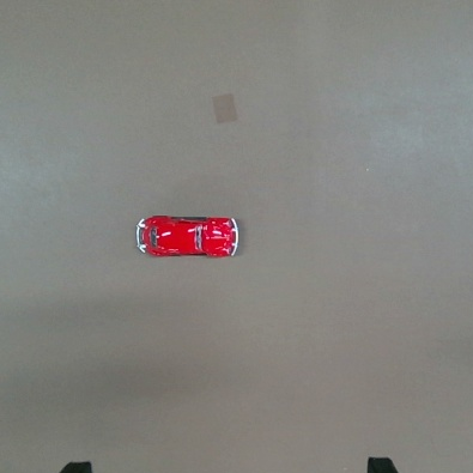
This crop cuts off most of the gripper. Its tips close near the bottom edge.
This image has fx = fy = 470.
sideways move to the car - 9.9cm to the left.
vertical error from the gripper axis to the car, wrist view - 9.3cm up.
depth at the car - 51.5cm.
